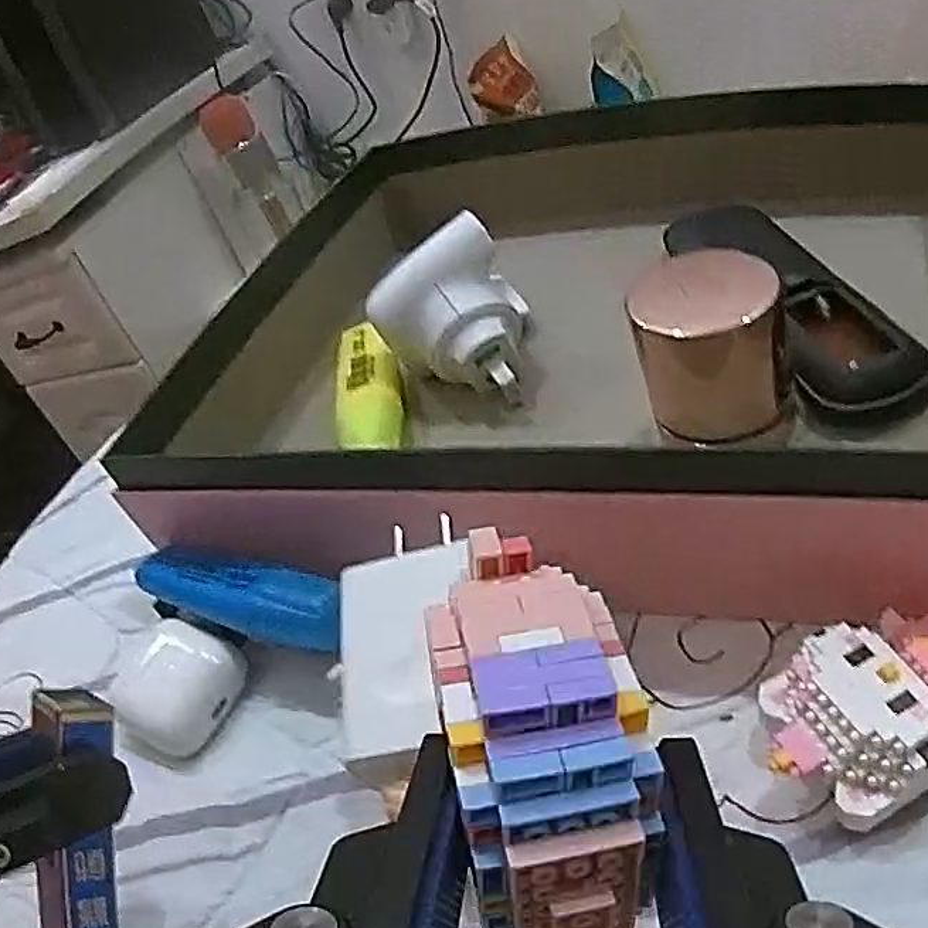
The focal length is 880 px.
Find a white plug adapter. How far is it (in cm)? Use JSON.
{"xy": [444, 312], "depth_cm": 30.5}
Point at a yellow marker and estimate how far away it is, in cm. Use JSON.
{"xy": [373, 390], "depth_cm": 32.2}
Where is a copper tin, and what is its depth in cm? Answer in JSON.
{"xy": [706, 347], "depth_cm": 23.3}
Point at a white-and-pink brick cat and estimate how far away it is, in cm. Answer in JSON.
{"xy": [883, 710], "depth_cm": 17.7}
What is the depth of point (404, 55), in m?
1.16
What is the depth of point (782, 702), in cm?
19.5
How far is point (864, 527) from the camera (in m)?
0.19
